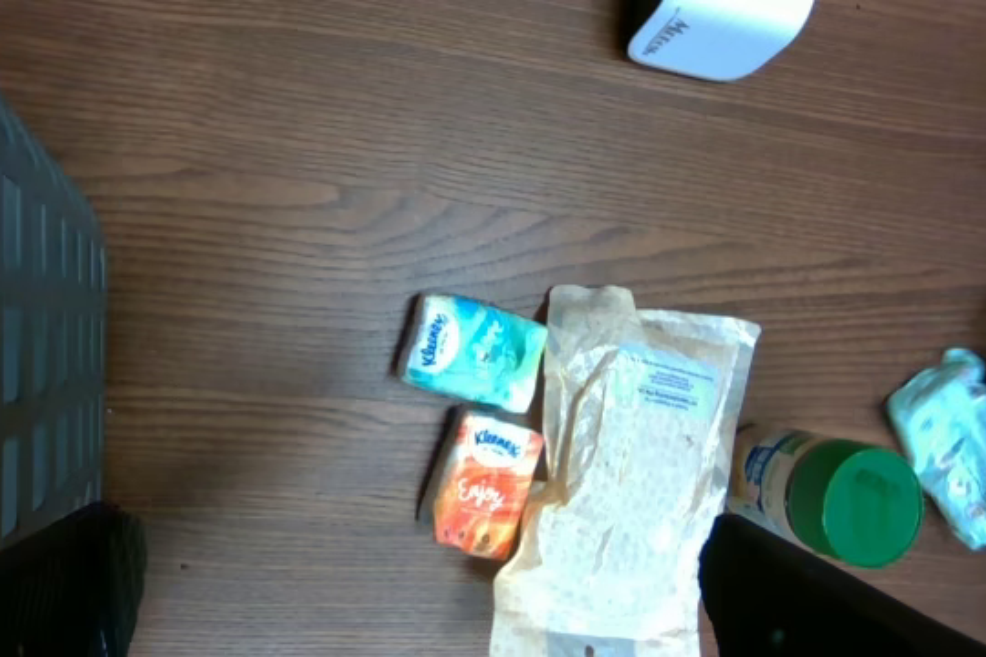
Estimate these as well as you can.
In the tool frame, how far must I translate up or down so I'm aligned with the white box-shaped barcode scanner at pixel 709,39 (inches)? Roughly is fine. Shift 3 in up.
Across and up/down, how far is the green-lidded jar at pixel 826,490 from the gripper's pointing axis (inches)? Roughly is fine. The gripper should go 9 in to the right and 6 in down.
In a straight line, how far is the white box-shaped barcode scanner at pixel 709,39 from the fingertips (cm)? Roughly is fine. roughly 37 cm
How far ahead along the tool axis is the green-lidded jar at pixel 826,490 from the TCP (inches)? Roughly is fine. 7 in ahead.
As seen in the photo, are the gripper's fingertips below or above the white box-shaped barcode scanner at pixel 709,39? In the photo, the gripper's fingertips are below the white box-shaped barcode scanner at pixel 709,39.
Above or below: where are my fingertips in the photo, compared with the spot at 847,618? In the photo, the fingertips are above the spot at 847,618.
